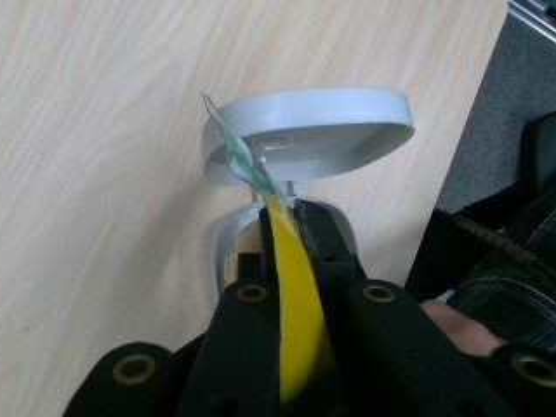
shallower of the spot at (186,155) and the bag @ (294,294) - The bag @ (294,294).
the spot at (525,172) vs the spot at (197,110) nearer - The spot at (197,110).
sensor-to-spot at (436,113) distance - 0.330 meters.
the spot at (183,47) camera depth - 0.282 meters.
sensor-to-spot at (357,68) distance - 0.315 meters.
